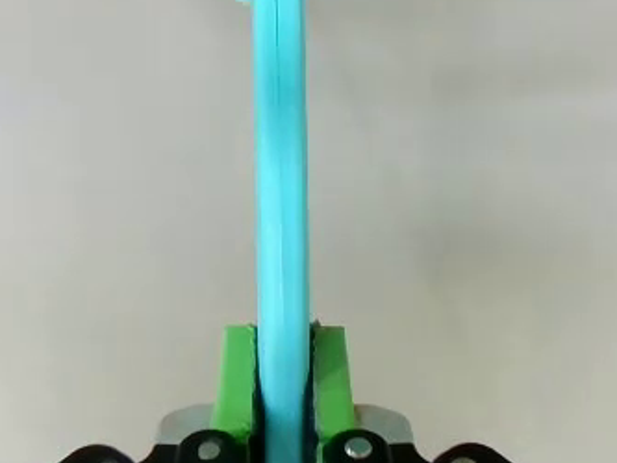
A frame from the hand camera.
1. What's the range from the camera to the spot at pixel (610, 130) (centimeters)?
34.7
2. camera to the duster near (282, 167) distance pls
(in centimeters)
12.2
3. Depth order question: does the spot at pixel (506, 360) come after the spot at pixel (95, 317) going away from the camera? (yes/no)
No.
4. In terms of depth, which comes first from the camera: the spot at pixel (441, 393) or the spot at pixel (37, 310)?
spot at pixel (441, 393)
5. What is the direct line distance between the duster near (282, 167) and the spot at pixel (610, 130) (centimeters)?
28.7
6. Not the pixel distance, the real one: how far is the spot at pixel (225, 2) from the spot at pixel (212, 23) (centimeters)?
1.5
